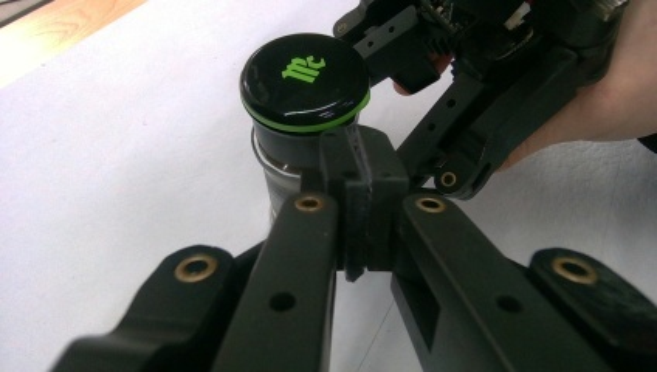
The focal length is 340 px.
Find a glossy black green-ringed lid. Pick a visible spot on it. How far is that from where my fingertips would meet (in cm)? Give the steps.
Where the fingertips would meet: at (343, 171), depth: about 10.8 cm
Glossy black green-ringed lid: at (304, 81), depth: about 10.2 cm
Forward = object depth - fingertip depth = 10.2 - 10.8 = -0.6 cm
Right of the fingertips: about -1.2 cm
Down from the fingertips: about -2.7 cm
Total distance = sqrt(forward^2 + right^2 + down^2) = sqrt((-0.6)^2 + (-1.2)^2 + (-2.7)^2) = 3.0 cm
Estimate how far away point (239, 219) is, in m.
0.195
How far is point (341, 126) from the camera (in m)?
0.103
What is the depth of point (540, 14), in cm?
9.5
